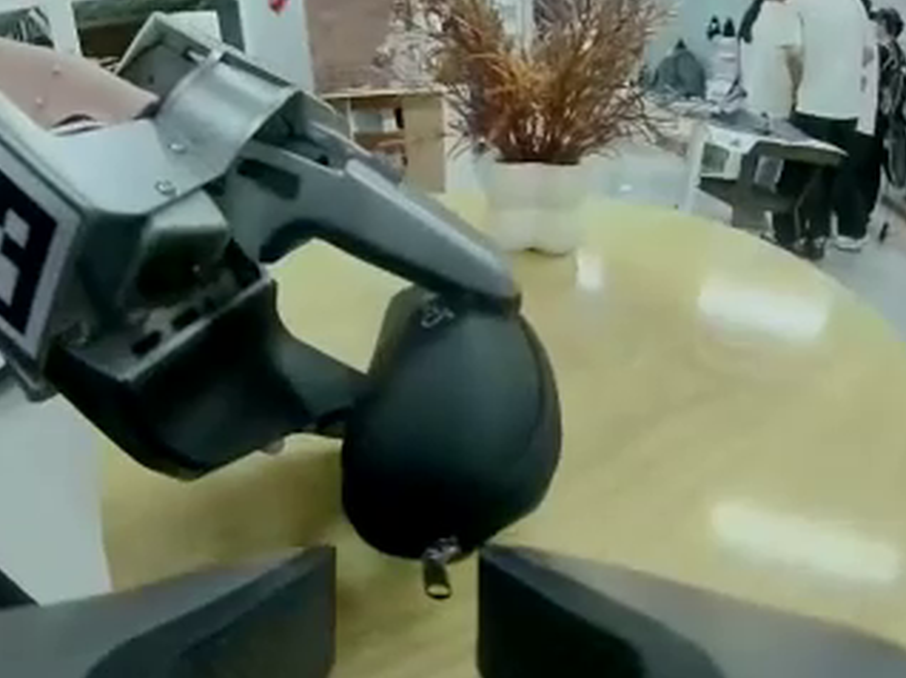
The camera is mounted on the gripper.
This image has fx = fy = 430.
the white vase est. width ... 77 mm
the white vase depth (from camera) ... 341 mm
